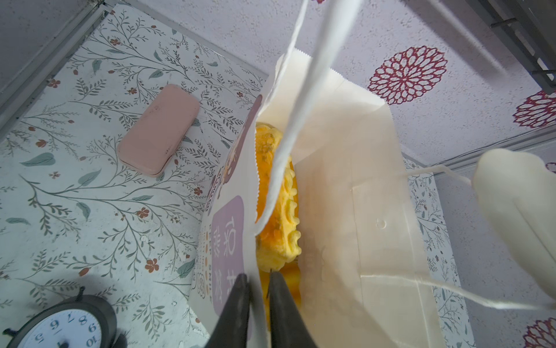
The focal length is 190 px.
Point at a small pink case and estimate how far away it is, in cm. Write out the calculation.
Location: (147, 146)
Edge pixels: (133, 168), (184, 91)
Apparent size = √((184 − 133)² + (168 − 91)²) = 92 px
Actual size ≈ 16.2 cm
Distance = focal length × actual size / apparent size = 190 × 16.2 / 92 = 33.5 cm
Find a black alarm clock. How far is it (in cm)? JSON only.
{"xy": [78, 323], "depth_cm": 22.0}
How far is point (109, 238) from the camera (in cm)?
28.0
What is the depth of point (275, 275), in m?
0.09
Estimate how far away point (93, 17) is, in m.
0.40
